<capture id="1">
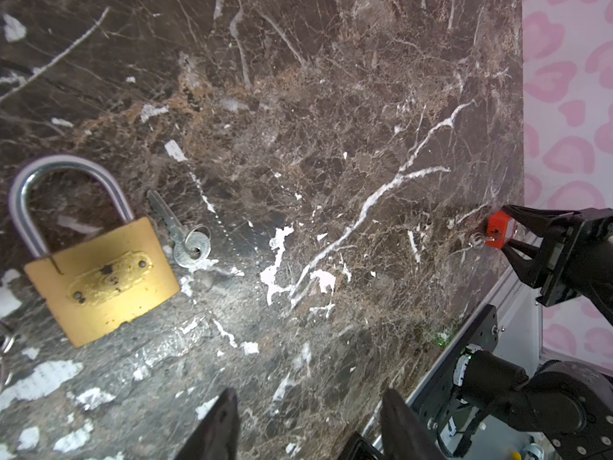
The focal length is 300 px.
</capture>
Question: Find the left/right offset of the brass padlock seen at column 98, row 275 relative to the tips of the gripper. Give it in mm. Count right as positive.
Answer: -88

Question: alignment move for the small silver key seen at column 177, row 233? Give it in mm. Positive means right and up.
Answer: -68, 18

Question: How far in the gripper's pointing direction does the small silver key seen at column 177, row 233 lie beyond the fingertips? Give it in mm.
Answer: 81

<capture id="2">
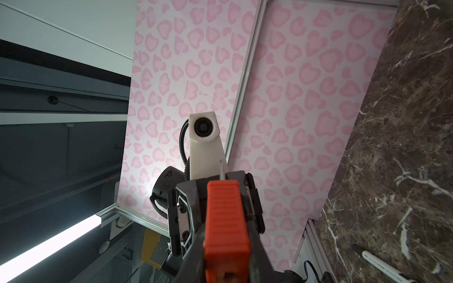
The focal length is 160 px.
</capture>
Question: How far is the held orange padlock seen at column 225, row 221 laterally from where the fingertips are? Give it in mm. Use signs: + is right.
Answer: 1

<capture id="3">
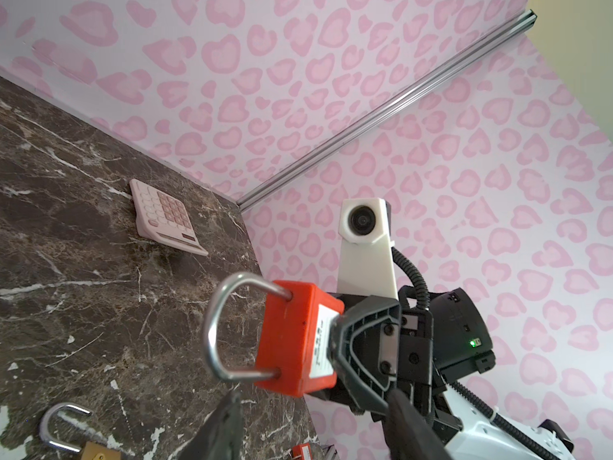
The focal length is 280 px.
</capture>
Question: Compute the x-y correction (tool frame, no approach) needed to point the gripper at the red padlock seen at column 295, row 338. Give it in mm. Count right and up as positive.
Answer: -5, 12

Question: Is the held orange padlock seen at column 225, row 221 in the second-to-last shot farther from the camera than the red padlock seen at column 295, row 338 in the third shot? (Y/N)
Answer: N

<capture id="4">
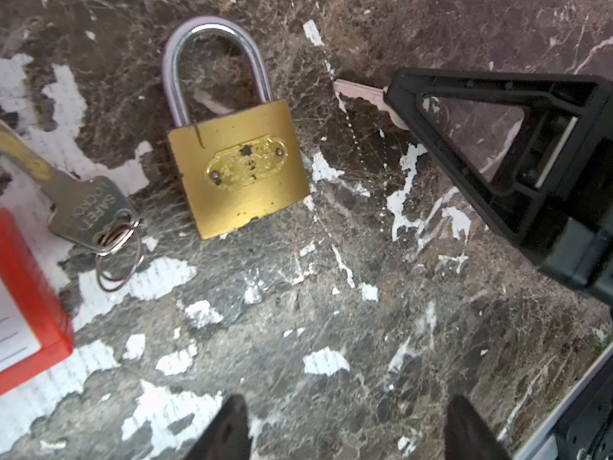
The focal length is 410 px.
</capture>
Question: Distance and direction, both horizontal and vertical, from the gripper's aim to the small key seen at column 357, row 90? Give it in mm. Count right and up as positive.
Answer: 9, 38

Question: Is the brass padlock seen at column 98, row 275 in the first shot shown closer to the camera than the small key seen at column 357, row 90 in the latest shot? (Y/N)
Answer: Y

